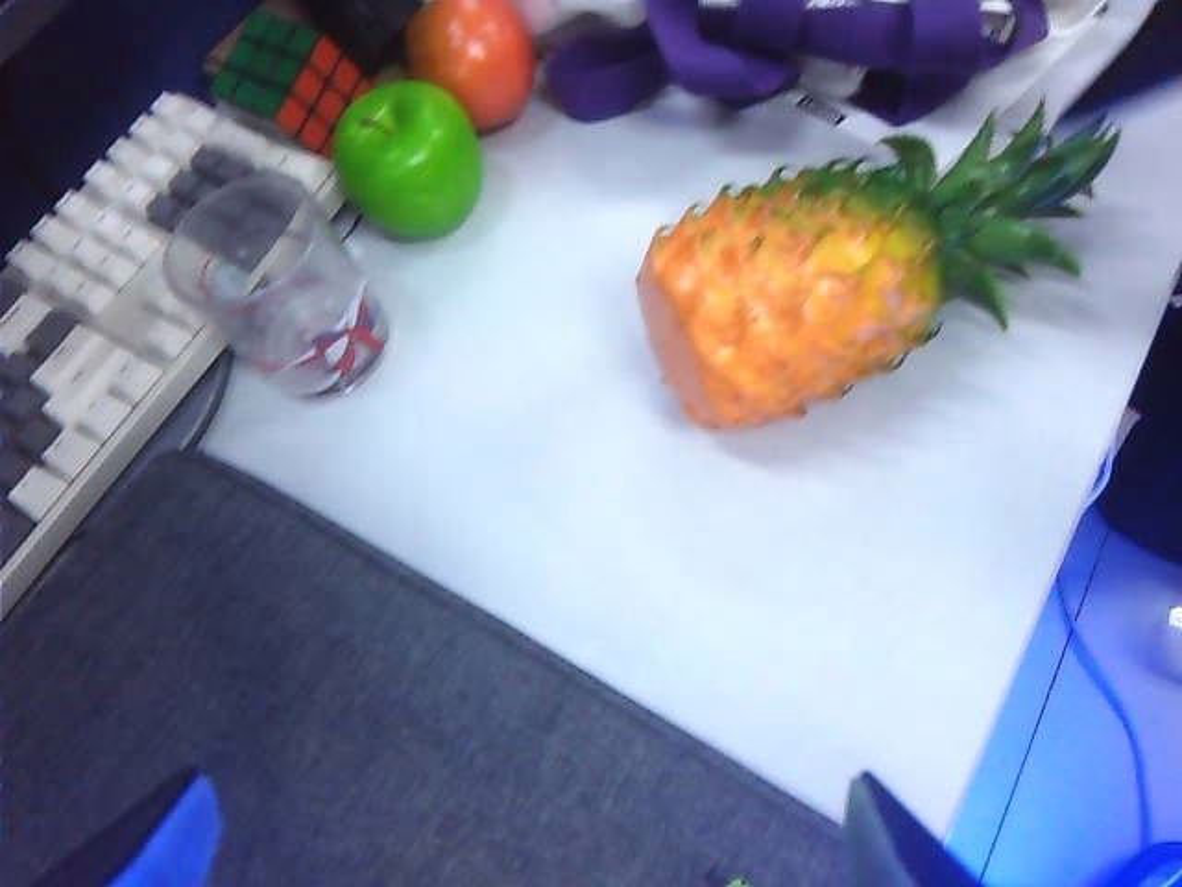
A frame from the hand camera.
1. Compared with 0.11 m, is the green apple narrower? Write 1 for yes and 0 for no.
1
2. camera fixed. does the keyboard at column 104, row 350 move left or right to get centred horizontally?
Right.
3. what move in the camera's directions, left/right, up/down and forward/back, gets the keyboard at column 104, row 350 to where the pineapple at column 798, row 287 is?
0.334 m right / 0.011 m up / 0.119 m back.
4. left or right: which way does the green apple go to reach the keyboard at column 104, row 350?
Left.
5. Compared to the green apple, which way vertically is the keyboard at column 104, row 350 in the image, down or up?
Down.
